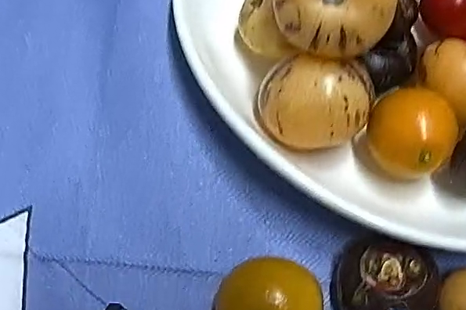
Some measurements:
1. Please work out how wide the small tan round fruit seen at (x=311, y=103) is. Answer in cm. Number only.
4.3
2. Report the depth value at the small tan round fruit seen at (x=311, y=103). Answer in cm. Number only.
17.0
